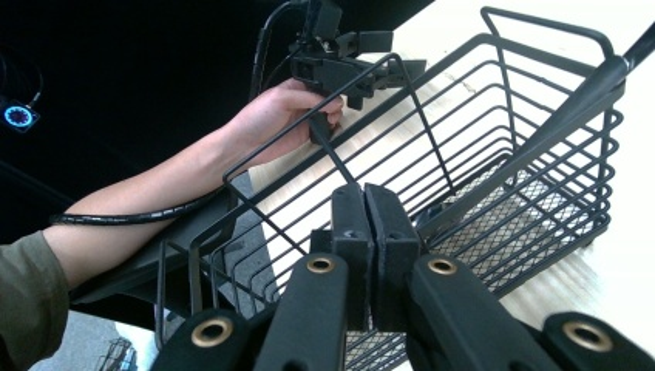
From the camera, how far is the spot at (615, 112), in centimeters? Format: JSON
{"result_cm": 13.3}
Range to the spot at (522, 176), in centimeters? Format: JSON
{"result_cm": 24.0}
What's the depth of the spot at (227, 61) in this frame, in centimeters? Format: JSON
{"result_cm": 103.1}
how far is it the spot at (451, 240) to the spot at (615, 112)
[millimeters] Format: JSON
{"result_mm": 141}
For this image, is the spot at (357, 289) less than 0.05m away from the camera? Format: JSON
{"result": false}
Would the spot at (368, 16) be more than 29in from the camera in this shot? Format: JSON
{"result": true}
